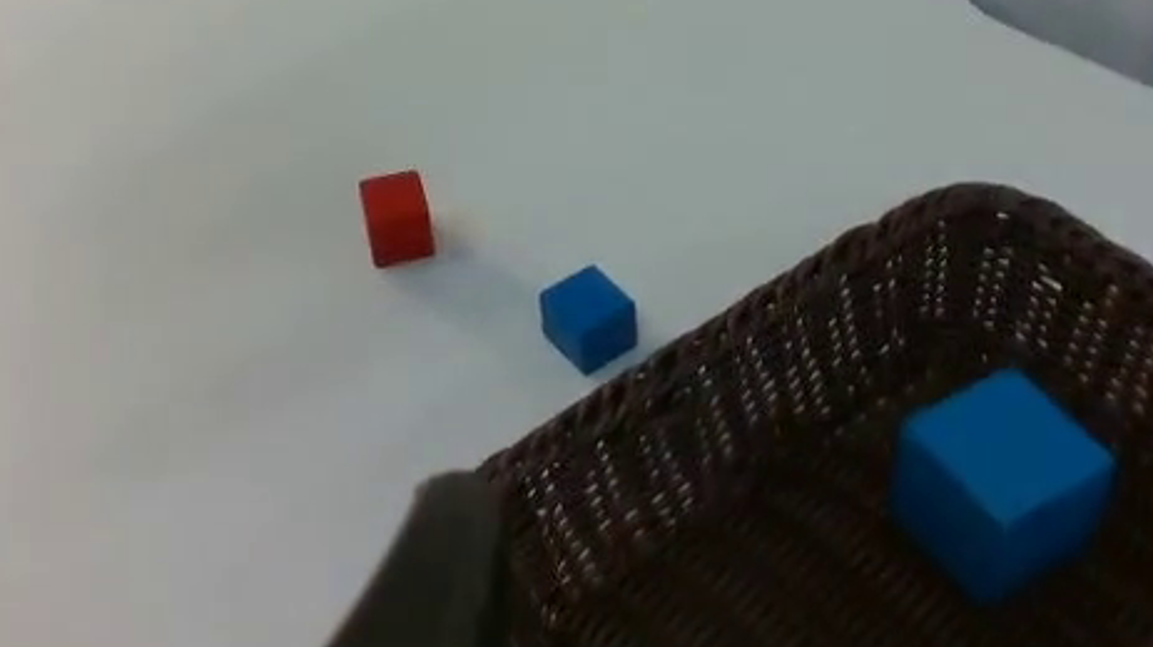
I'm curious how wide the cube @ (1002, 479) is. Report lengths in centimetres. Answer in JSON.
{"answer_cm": 7.1}
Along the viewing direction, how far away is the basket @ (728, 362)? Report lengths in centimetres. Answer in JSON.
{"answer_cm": 55.5}
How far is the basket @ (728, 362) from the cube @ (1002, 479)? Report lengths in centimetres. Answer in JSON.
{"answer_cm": 10.2}
